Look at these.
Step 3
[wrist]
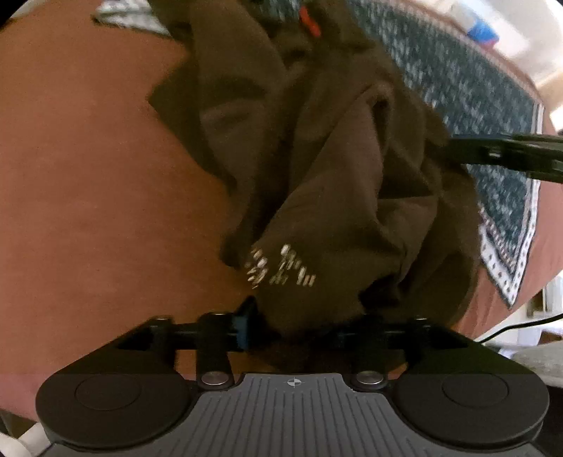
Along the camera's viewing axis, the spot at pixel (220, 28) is 15 cm out.
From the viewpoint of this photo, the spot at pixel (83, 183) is 18 cm away.
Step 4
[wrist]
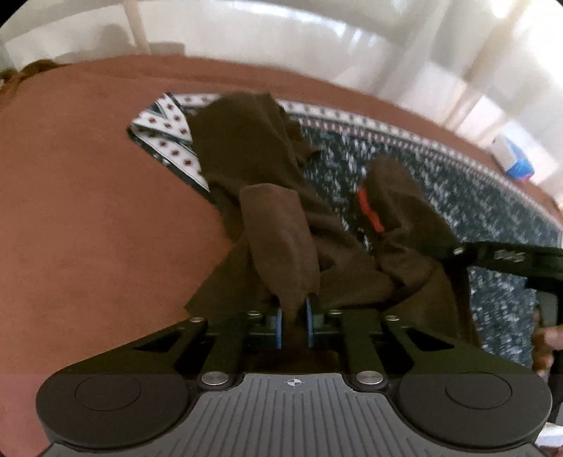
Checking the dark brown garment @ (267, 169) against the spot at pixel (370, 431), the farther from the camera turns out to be the dark brown garment @ (267, 169).
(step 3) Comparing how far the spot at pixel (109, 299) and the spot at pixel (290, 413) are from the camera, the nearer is the spot at pixel (290, 413).
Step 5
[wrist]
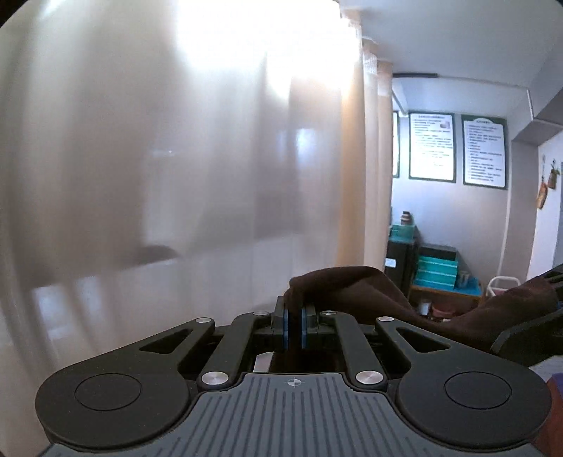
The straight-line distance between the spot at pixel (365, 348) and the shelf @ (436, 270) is 178 cm.
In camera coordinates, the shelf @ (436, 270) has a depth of 156 cm.
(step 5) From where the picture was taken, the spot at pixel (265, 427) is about 4 cm away.
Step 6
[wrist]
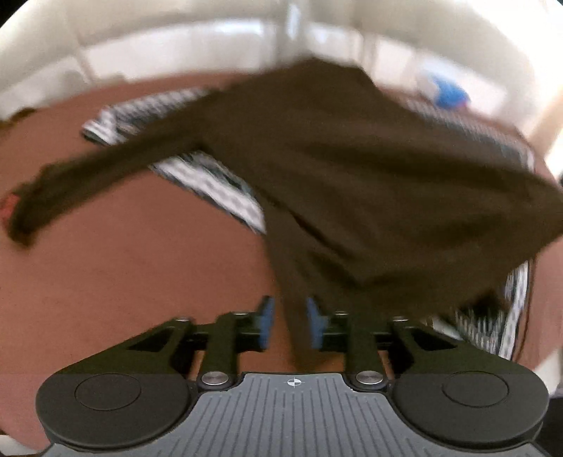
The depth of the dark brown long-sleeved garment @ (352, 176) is 32 cm.
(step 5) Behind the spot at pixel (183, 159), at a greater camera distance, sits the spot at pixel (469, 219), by 131 cm.
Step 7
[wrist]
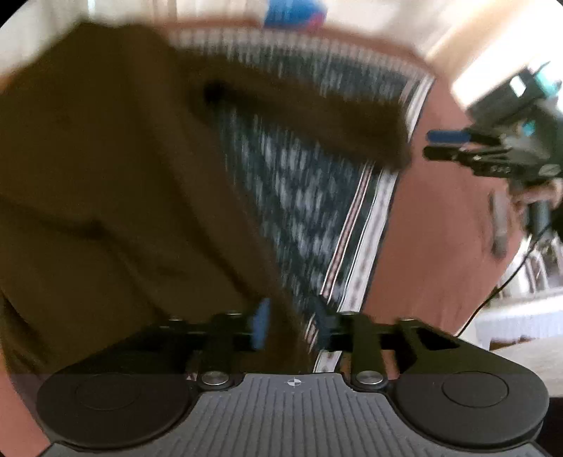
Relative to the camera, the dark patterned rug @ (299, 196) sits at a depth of 31 cm.
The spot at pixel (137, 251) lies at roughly 23 cm from the camera.
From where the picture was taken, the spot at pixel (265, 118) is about 34 cm away.
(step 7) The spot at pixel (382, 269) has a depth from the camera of 31 cm.
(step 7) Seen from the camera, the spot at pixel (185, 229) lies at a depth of 25 cm.
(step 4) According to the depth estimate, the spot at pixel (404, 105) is 45 cm from the camera.
